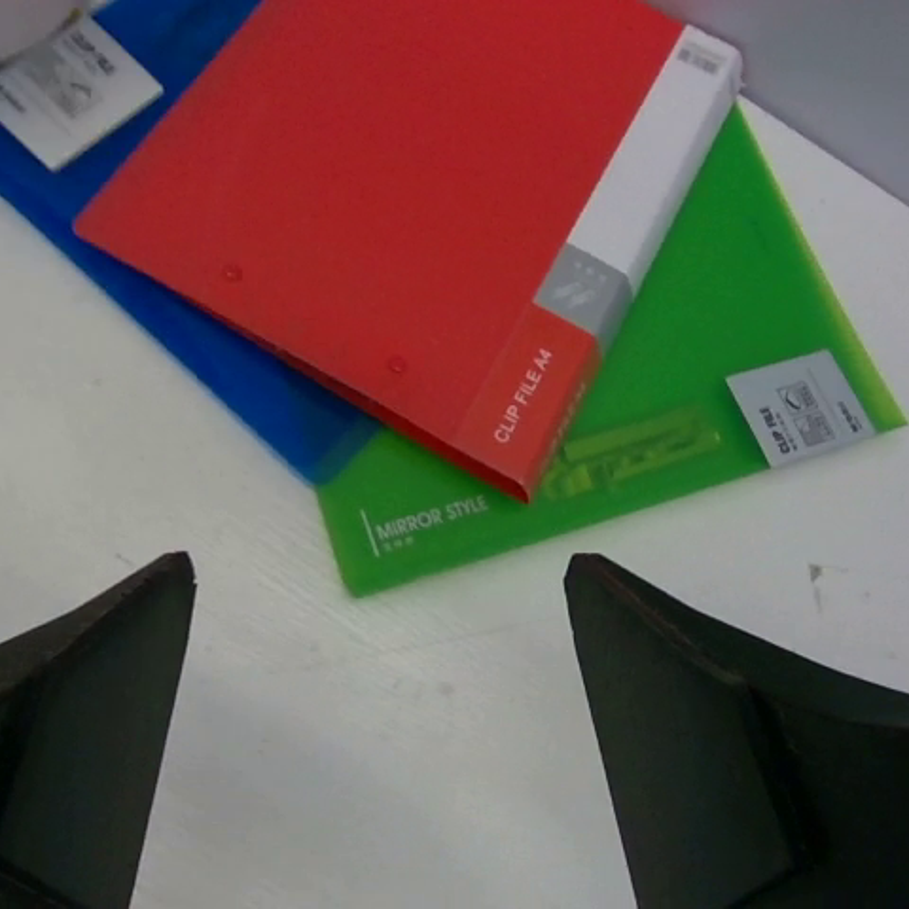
Looking from the camera, where would a wedge on the blue folder at pixel column 175, row 36 stop it from drifting sideways into the red folder at pixel column 368, row 184, left or right?
(A) right
(B) left
A
If the arm was aimed at the blue folder at pixel column 175, row 36 but stopped at the red folder at pixel column 368, row 184, on which side of its target did it miss, left or right?
(A) right
(B) left
A
